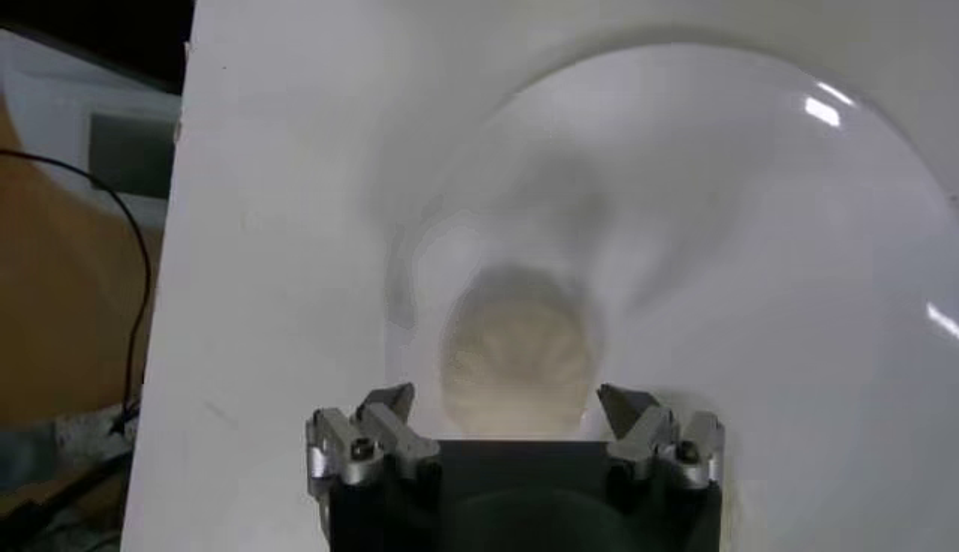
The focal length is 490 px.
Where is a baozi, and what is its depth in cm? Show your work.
Position in the image: (514, 360)
Edge pixels: (441, 368), (592, 368)
Size in the image = 592 - 441 = 151 px
Actual size ≈ 8.5 cm
Depth = focal length · actual size / size in the image = 490 · 8.5 / 151 = 27.6 cm
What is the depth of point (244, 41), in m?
0.283
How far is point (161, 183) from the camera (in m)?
0.782
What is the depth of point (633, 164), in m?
0.269
